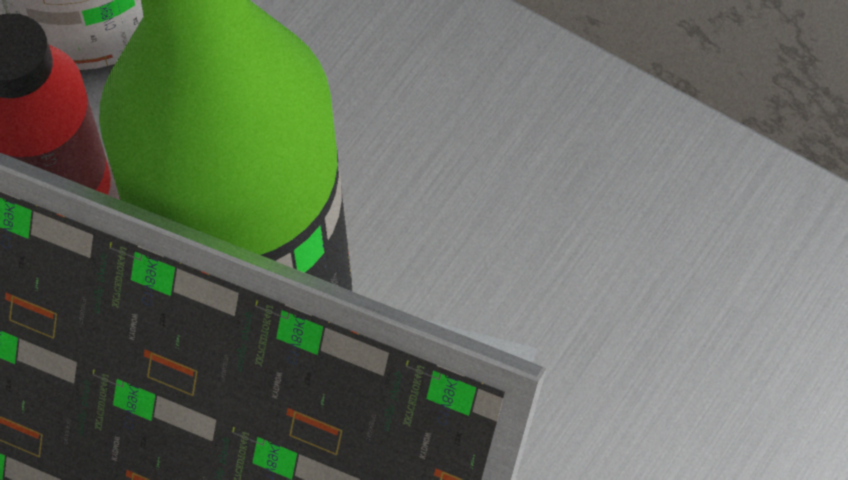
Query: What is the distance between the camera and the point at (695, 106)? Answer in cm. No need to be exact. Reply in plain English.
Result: The z-distance from the camera to the point at (695, 106) is 92 centimeters.
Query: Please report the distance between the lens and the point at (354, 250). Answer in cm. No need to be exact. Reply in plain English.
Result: The photo places the point at (354, 250) at a depth of 89 centimeters.
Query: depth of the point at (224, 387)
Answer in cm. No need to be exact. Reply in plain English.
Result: The point at (224, 387) sits 70 centimeters from the camera.
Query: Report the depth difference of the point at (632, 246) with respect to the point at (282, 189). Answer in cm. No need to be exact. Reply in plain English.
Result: Measured from the camera, the point at (632, 246) sits behind the point at (282, 189) by 20 centimeters.
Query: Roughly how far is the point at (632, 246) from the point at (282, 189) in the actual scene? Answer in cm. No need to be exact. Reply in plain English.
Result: The distance separating the point at (632, 246) and the point at (282, 189) is roughly 24 centimeters.
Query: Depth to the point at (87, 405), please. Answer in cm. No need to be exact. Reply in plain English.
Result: The distance from the camera to the point at (87, 405) is 73 centimeters.
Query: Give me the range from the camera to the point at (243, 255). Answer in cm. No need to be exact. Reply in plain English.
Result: The estimated depth of the point at (243, 255) from the camera is 68 centimeters.
